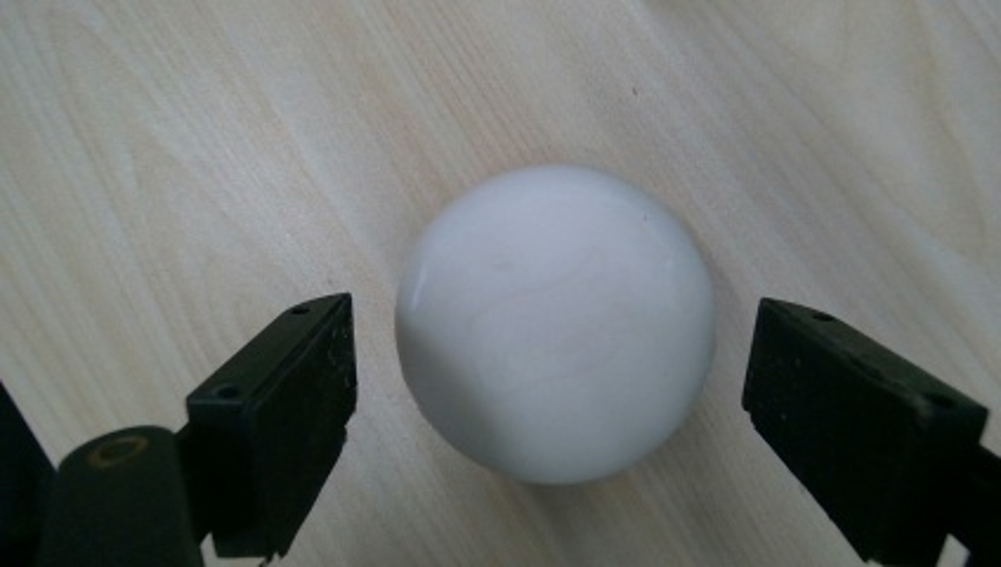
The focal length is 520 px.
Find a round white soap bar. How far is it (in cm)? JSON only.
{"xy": [553, 301], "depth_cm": 9.6}
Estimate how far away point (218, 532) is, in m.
0.07
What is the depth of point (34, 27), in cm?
14.0
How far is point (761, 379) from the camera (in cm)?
8.9
